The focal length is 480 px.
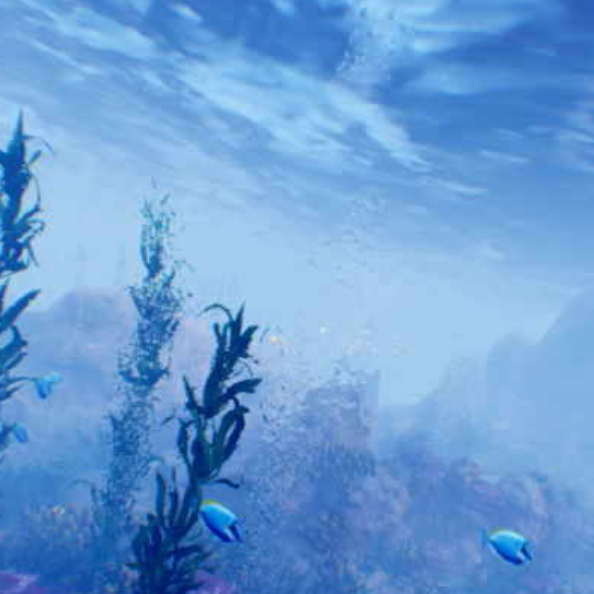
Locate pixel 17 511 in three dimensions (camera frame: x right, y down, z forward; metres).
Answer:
(-6.65, 5.22, 11.60)

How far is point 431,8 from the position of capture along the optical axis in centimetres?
1025

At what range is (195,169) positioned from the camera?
95.5 ft

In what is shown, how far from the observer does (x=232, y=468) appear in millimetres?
12711

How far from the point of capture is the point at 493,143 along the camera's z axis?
594 inches

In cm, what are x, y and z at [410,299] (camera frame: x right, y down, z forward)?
(1809, 73, 7482)

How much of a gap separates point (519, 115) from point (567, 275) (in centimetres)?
2021

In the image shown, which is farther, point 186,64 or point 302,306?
point 302,306

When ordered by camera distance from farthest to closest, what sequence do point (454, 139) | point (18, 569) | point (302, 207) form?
point (302, 207), point (454, 139), point (18, 569)

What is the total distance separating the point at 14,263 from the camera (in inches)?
284

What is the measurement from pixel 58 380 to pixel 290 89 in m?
10.7

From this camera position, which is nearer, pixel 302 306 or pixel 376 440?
pixel 376 440

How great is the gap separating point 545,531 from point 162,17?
1714 centimetres

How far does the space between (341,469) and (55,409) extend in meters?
11.1

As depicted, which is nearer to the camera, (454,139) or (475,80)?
(475,80)

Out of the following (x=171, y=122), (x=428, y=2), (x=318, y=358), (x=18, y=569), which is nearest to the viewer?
(x=18, y=569)

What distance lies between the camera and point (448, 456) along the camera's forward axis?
22710 mm

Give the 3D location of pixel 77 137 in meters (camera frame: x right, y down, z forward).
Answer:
(-11.78, -8.35, 29.40)

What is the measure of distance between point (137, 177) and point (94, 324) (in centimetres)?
1947

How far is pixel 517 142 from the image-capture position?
1452 cm

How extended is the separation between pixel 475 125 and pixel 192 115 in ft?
36.5

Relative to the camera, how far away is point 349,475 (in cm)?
1201

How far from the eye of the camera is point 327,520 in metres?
11.6
